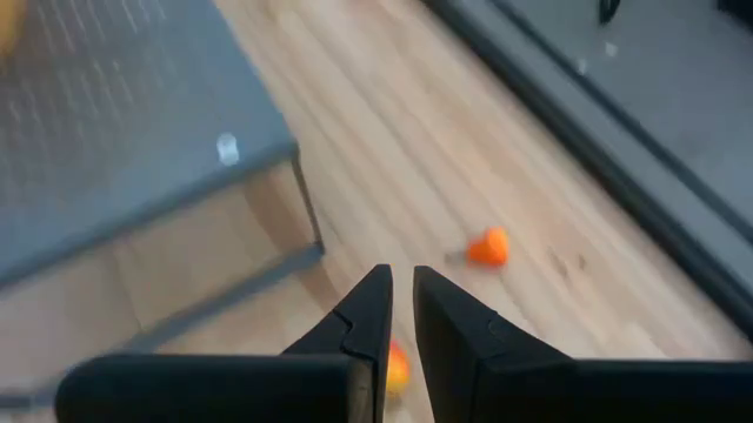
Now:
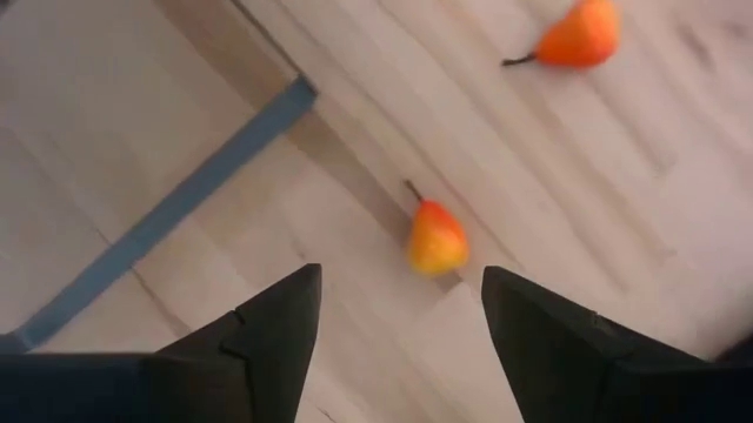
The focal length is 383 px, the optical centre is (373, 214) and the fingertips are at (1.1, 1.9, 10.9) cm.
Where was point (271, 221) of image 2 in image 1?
[271, 336]
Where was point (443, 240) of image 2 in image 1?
[393, 363]
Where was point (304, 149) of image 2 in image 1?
[308, 289]
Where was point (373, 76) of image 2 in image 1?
[363, 251]
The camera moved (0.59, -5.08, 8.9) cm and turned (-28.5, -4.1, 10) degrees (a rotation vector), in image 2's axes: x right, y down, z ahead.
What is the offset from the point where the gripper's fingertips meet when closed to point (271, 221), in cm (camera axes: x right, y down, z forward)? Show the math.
In image 1: (271, 336)
Lens distortion: small
With the camera's turn undone = (271, 336) rotated by (28.5, 4.1, -10) degrees = (309, 154)
Disparity in y = 154 - 221 = -67 px
Pixels from centre = 154 - 214 = -60 px
Depth = (focal length · move down - pixels from centre · move ahead) / disparity = (383 · (-5.08) - (-60) · 8.9) / (-67) = (-1945.64 - (-534)) / (-67) = -1411.64 / (-67) = 21.1 cm
Right of the camera = (x - centre x) · depth / focal length = (271 - 373) · 21.1 / 383 = -5.6 cm
Down from the camera = (y - centre y) · depth / focal length = (221 - 214) · 21.1 / 383 = 0.4 cm
From the fingertips = (right, down, depth) - fingertips = (-5.6, 0.4, 21.1) - (1.1, 1.9, 10.9) = (-6.7, -1.5, 10.2) cm
Would closing now pinch that exact spot? no
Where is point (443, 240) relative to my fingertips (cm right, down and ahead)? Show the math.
In image 1: (393, 363)
Lens distortion: small
With the camera's turn undone = (393, 363) rotated by (28.5, 4.1, -10) degrees = (427, 159)
Disparity in y = 159 - 240 = -81 px
Pixels from centre = 159 - 214 = -55 px
Depth = (focal length · move down - pixels from centre · move ahead) / disparity = (383 · (-5.08) - (-55) · 8.9) / (-81) = (-1945.64 - (-489.5)) / (-81) = -1456.14 / (-81) = 18.0 cm
Right of the camera = (x - centre x) · depth / focal length = (443 - 373) · 18.0 / 383 = 3.3 cm
Down from the camera = (y - centre y) · depth / focal length = (240 - 214) · 18.0 / 383 = 1.2 cm
From the fingertips = (right, down, depth) - fingertips = (3.3, 1.2, 18.0) - (1.1, 1.9, 10.9) = (2.2, -0.7, 7.1) cm
Would closing now pinch that exact spot? no
